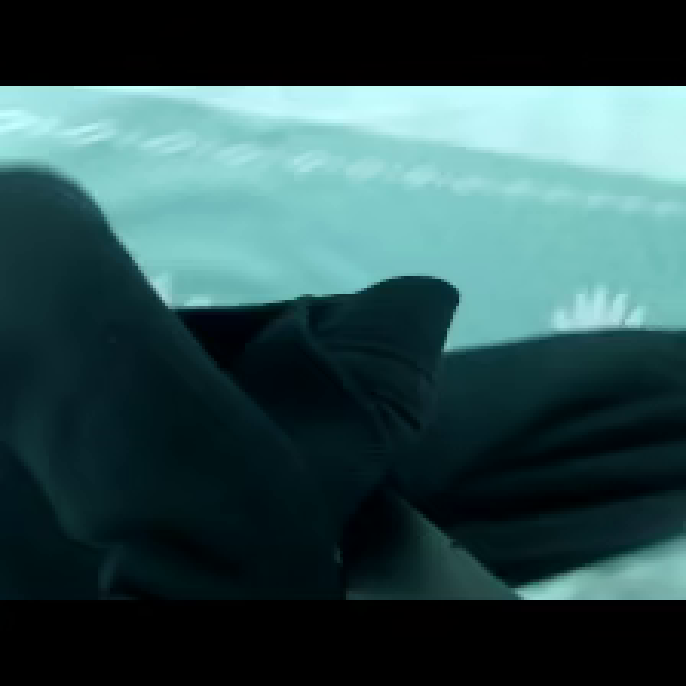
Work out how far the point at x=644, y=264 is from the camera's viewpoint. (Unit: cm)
Around 48.9 cm.
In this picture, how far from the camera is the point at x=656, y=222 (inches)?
Around 19.3 in.
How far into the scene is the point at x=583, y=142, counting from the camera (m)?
Around 0.448 m.
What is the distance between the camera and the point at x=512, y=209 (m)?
Around 0.423 m.
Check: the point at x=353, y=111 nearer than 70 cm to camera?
Yes.
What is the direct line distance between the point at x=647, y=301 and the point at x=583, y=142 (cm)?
Around 12.1 cm.
